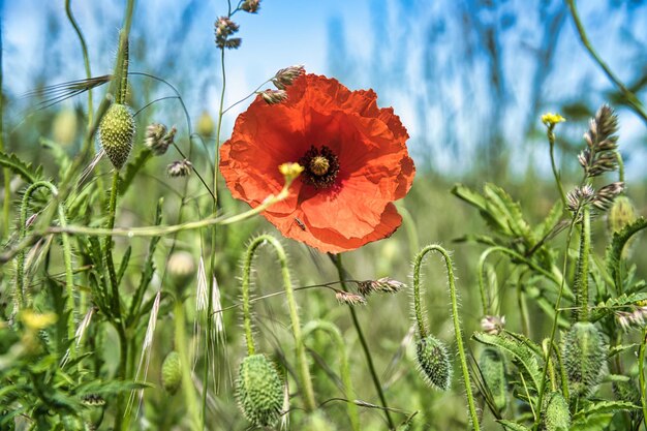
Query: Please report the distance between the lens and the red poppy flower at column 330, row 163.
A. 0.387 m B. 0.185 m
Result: A.
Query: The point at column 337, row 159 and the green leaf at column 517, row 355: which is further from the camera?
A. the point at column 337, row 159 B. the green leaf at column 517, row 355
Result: A.
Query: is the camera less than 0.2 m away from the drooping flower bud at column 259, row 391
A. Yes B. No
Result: B.
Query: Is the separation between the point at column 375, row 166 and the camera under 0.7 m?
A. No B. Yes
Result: B.
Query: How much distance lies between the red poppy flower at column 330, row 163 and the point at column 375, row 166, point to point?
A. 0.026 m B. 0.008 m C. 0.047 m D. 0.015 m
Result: A.
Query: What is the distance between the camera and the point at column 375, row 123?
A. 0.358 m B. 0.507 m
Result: A.
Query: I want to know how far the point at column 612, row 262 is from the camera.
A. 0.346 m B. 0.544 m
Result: A.
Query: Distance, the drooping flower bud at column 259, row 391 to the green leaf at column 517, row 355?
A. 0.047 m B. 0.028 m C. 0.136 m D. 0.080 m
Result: D.
